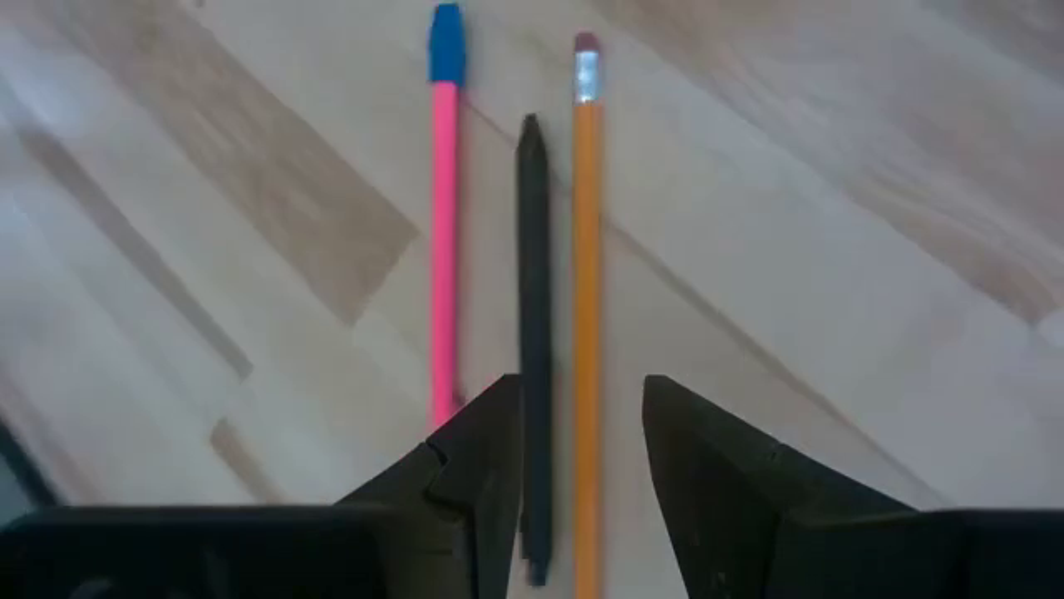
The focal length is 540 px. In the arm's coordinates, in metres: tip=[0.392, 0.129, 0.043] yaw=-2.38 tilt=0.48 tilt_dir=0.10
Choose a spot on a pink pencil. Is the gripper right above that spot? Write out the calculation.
Pink pencil: at (444, 35)
Where the gripper would land: (638, 352)
Offset right in the image: about -0.061 m
Offset up in the image: about 0.097 m
Image right, in the arm's axes = (cos(yaw), sin(yaw)) = (cos(-2.38), sin(-2.38)) = (-0.724, -0.690)
Image up, in the arm's axes = (-sin(yaw), cos(yaw)) = (0.690, -0.724)
Move = offset right * image right + offset up * image up = -0.061 * (-0.724, -0.690) + 0.097 * (0.690, -0.724) = (0.111, -0.028) m
Goal = tip + move = (0.392, 0.129) + (0.111, -0.028) = (0.503, 0.101) m
Distance to move = sqrt(0.111^2 + (-0.028)^2) = 0.114 m
Lined up (within 0.02 m)? 0.114 >= 0.02, so no
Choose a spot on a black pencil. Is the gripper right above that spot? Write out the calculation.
Black pencil: at (534, 168)
Where the gripper would land: (638, 352)
Offset right in the image: about -0.032 m
Offset up in the image: about 0.055 m
Image right, in the arm's axes = (cos(yaw), sin(yaw)) = (cos(-2.38), sin(-2.38)) = (-0.724, -0.690)
Image up, in the arm's axes = (-sin(yaw), cos(yaw)) = (0.690, -0.724)
Move = offset right * image right + offset up * image up = -0.032 * (-0.724, -0.690) + 0.055 * (0.690, -0.724) = (0.061, -0.018) m
Goal = tip + move = (0.392, 0.129) + (0.061, -0.018) = (0.453, 0.111) m
Distance to move = sqrt(0.061^2 + (-0.018)^2) = 0.064 m
Lined up (within 0.02 m)? 0.064 >= 0.02, so no
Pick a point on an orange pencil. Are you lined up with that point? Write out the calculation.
Orange pencil: at (589, 108)
Where the gripper would land: (638, 352)
Offset right in the image: about -0.017 m
Offset up in the image: about 0.072 m
Image right, in the arm's axes = (cos(yaw), sin(yaw)) = (cos(-2.38), sin(-2.38)) = (-0.724, -0.690)
Image up, in the arm's axes = (-sin(yaw), cos(yaw)) = (0.690, -0.724)
Move = offset right * image right + offset up * image up = -0.017 * (-0.724, -0.690) + 0.072 * (0.690, -0.724) = (0.062, -0.040) m
Goal = tip + move = (0.392, 0.129) + (0.062, -0.040) = (0.454, 0.089) m
Distance to move = sqrt(0.062^2 + (-0.040)^2) = 0.074 m
Lined up (within 0.02 m)? 0.074 >= 0.02, so no
